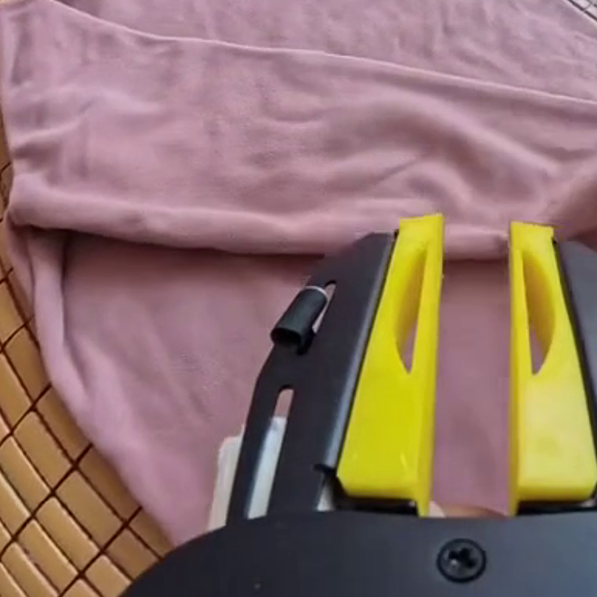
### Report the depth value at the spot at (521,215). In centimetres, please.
Approximately 25.7 centimetres.

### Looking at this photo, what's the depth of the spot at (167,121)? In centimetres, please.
Approximately 31.3 centimetres.

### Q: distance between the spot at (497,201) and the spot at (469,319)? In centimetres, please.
Approximately 8.4 centimetres.

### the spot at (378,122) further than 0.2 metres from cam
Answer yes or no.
Yes.

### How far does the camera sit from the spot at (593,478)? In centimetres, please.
Approximately 5.5 centimetres.

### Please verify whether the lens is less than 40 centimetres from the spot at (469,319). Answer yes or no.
Yes.

